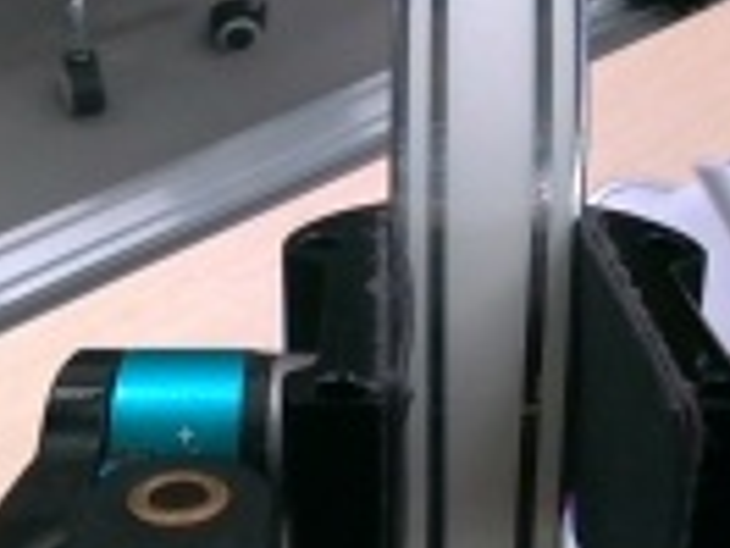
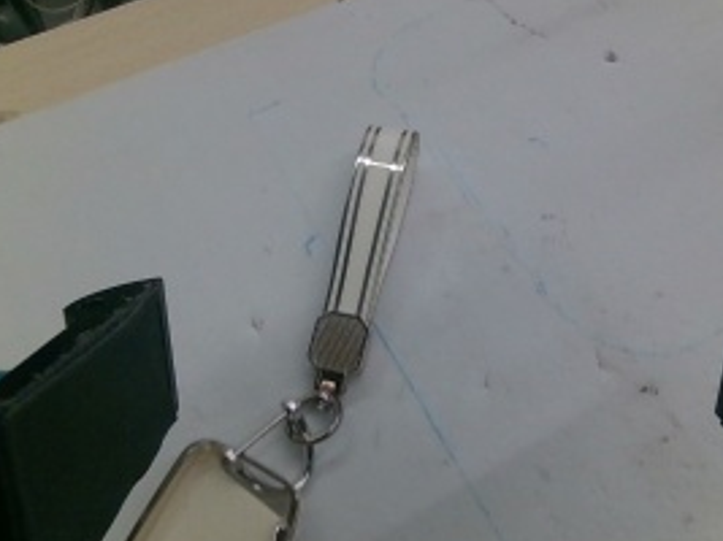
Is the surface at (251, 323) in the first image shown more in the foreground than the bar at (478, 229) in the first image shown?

no

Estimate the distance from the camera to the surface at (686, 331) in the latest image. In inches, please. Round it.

approx. 7 inches

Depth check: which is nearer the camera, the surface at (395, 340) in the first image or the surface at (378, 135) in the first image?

the surface at (395, 340) in the first image

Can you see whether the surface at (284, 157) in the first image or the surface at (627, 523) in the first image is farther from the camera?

the surface at (284, 157) in the first image

